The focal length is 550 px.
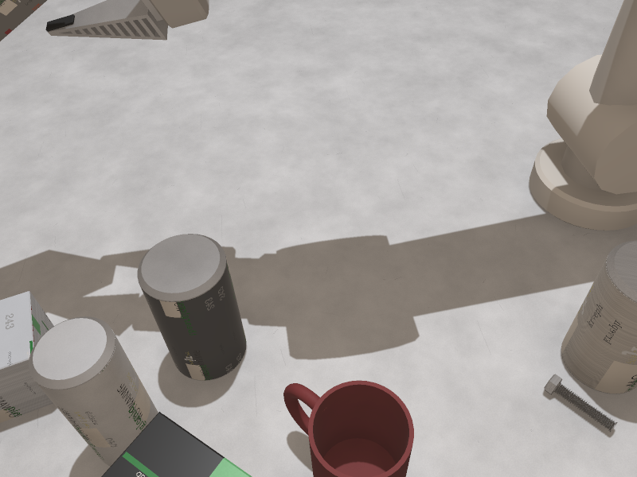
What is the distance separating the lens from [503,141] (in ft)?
2.252

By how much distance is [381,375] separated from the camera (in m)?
0.470

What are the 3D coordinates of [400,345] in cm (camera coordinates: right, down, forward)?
(7.4, 9.6, 48.9)

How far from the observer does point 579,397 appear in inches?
17.26

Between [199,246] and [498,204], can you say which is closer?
[199,246]

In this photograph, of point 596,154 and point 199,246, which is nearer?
point 199,246

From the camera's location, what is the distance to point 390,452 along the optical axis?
416mm

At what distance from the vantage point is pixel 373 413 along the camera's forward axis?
392 mm

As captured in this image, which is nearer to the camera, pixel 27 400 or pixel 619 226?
pixel 27 400

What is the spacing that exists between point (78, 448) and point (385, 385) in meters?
0.254

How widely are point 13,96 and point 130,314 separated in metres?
0.479

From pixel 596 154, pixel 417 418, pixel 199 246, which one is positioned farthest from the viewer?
pixel 596 154

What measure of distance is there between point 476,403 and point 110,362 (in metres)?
0.288

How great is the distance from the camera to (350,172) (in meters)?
0.656

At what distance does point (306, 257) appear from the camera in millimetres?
566

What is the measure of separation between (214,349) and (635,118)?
41.7 cm

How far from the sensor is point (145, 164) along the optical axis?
2.235 ft

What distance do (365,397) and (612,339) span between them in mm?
190

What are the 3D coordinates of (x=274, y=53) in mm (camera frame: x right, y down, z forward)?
(-70, -293, 863)

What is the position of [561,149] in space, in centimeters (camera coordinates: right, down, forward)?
(27.5, -10.0, 61.6)

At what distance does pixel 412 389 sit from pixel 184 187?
1.177ft

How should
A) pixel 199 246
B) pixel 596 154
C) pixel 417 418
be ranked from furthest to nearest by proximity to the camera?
1. pixel 596 154
2. pixel 417 418
3. pixel 199 246

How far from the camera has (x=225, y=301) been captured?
0.417 m
